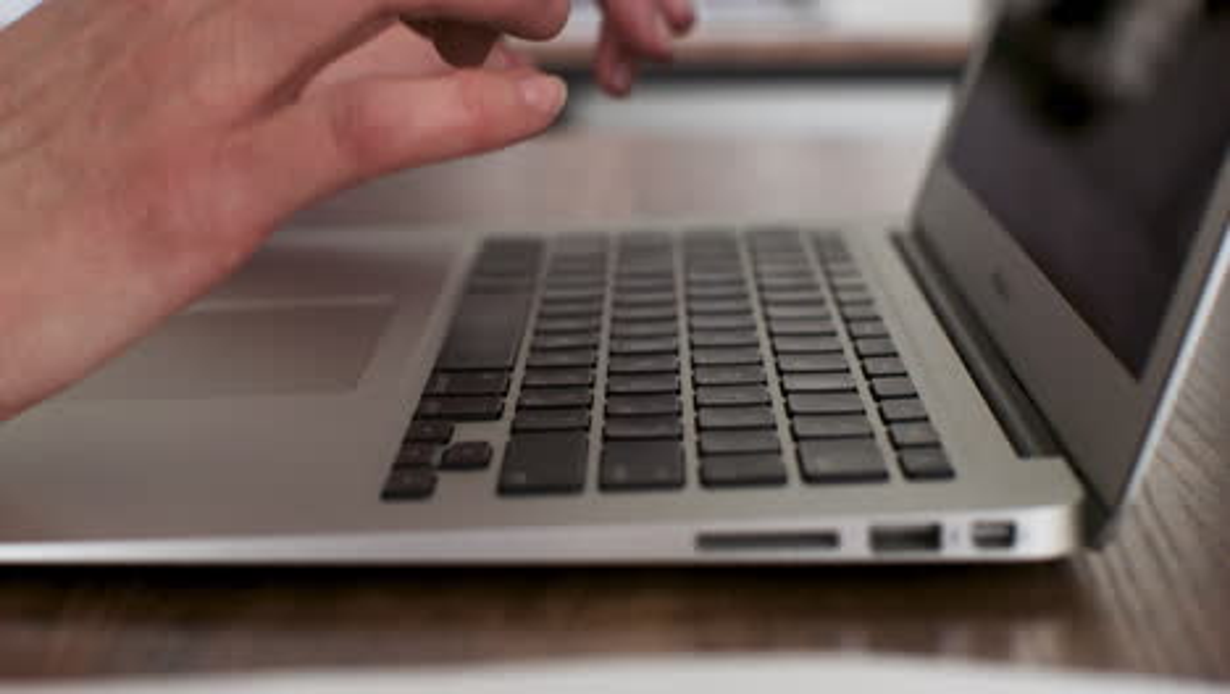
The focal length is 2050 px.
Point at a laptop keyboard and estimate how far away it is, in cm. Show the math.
Position in the image: (666, 371)
Edge pixels: (434, 371), (902, 366)
Span in pixels = √((902 - 434)² + (371 - 366)²) = 468 px
True span ≈ 10.2 cm
Distance = focal length × true span / span in pixels = 2050 × 10.2 / 468 = 44.7 cm
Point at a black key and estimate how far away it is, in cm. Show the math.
Position in the image: (484, 332)
Edge pixels: (442, 369), (529, 295)
Span in pixels = √((529 - 442)² + (369 - 295)²) = 114 px
True span ≈ 2.7 cm
Distance = focal length × true span / span in pixels = 2050 × 2.7 / 114 = 48.6 cm
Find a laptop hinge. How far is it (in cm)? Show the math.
Position in the image: (979, 353)
Edge pixels: (902, 235), (1044, 456)
Span in pixels = √((1044 - 902)² + (456 - 235)²) = 263 px
True span ≈ 5.7 cm
Distance = focal length × true span / span in pixels = 2050 × 5.7 / 263 = 44.4 cm
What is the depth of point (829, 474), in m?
0.386
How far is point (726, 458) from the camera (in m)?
0.393
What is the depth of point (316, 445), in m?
0.414
